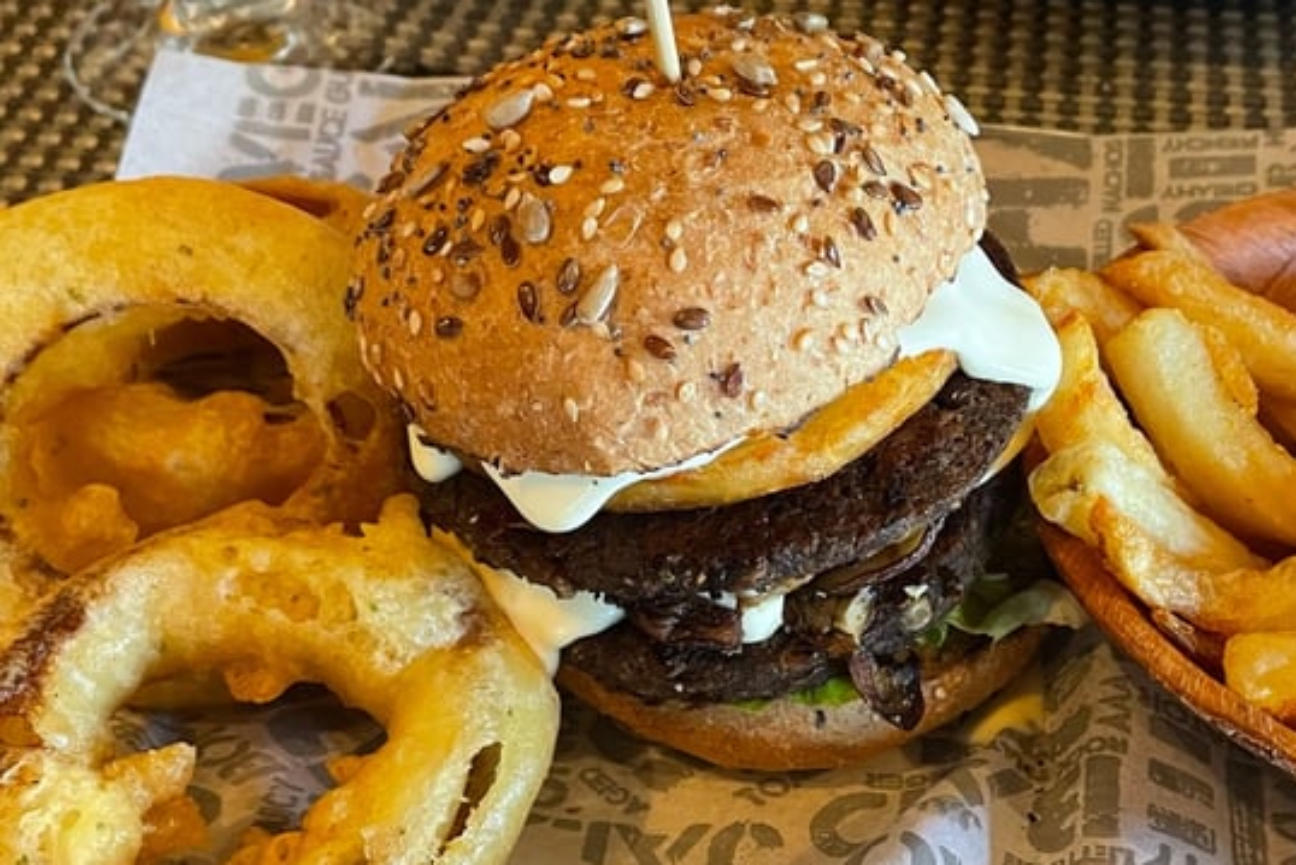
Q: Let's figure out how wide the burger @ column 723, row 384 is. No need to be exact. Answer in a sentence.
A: The true width of the burger @ column 723, row 384 is 10 cm.
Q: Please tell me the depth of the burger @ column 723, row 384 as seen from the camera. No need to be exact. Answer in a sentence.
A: From where the picture was taken, the burger @ column 723, row 384 is about 44 cm away.
